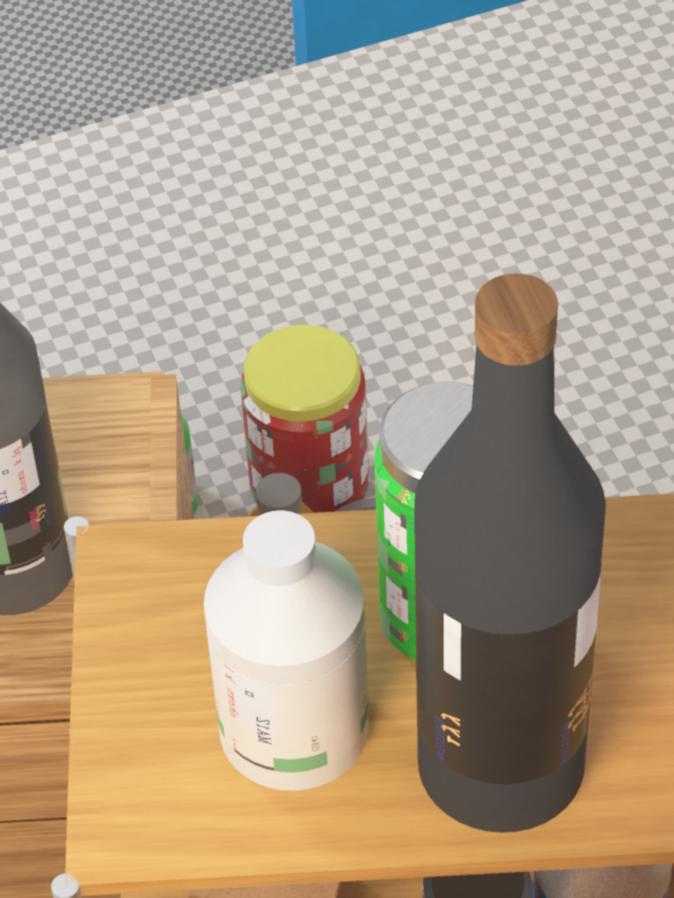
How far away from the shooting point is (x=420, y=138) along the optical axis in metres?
2.070

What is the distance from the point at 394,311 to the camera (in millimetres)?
1941

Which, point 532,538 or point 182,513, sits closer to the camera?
point 532,538

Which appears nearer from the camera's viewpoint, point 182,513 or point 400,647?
point 400,647

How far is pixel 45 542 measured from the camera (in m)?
1.439

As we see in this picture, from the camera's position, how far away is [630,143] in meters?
2.057

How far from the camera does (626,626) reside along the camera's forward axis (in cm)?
116.3

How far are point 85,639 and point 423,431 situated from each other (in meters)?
0.213

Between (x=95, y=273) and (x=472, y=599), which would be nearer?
(x=472, y=599)

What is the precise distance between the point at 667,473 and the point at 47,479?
58.4 cm

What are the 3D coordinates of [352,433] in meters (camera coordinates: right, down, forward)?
(0.011, -0.011, 1.741)

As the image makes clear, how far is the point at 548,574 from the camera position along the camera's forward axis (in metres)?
0.952

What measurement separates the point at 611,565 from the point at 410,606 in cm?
12.2

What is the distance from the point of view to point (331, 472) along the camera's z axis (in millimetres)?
1755

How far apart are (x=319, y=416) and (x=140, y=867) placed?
66.2cm

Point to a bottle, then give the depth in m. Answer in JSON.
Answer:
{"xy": [507, 582], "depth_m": 0.952}

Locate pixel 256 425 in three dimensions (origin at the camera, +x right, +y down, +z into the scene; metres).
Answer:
(-0.057, -0.016, 1.732)

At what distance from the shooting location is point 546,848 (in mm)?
1086
